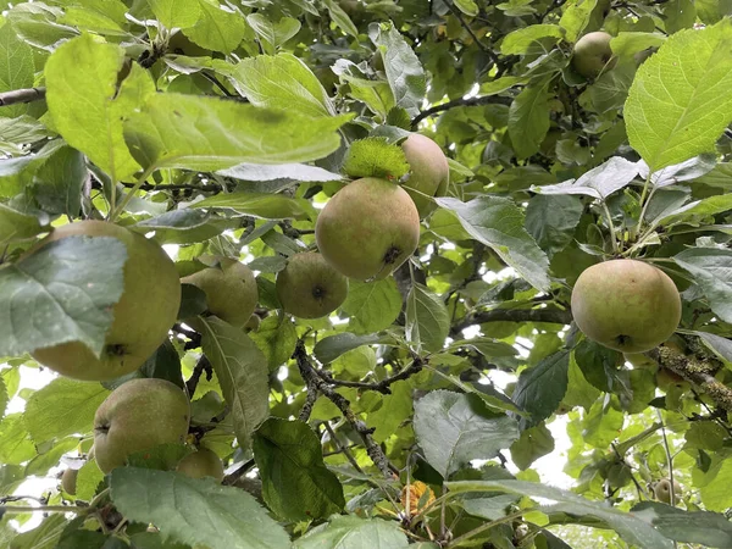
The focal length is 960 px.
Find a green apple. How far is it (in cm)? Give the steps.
Pixel: (128, 312)
Endpoints: (96, 380), (145, 238)
Apparent size = √((145 - 96)² + (380 - 238)²) = 150 px
True size ≈ 7.0 cm
Distance = focal length · true size / apparent size = 960 · 7.0 / 150 = 44.8 cm
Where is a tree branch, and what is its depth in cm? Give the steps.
Pixel: (344, 410)
Endpoints: (295, 347), (397, 473)
Apparent size = √((397 - 295)² + (473 - 347)²) = 162 px
True size ≈ 11.7 cm
Distance = focal length · true size / apparent size = 960 · 11.7 / 162 = 69.3 cm
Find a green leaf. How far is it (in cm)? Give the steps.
Pixel: (225, 134)
Endpoints: (125, 129), (339, 139)
Apparent size = √((339 - 125)² + (139 - 129)²) = 214 px
True size ≈ 9.3 cm
Distance = focal length · true size / apparent size = 960 · 9.3 / 214 = 41.7 cm
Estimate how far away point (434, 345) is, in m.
0.756
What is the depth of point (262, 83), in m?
0.566
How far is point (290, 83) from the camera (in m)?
0.571
